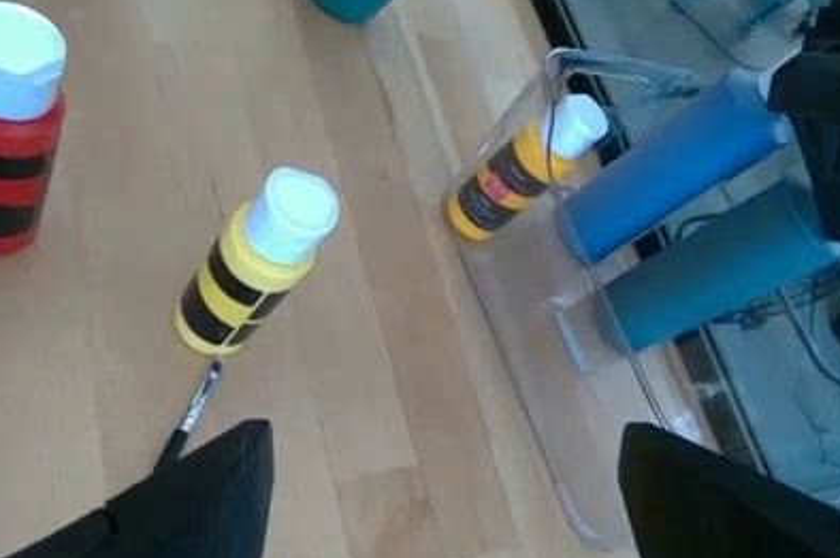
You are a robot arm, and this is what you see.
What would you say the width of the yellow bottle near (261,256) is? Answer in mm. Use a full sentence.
Width-wise, the yellow bottle near (261,256) comes in at 31mm.
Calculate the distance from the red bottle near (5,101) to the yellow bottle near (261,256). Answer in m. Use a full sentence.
The segment joining the red bottle near (5,101) and the yellow bottle near (261,256) has a length of 0.089m.
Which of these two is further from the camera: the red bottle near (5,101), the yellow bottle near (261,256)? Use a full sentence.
Measured from the camera, the farther of the red bottle near (5,101) and the yellow bottle near (261,256) is the yellow bottle.
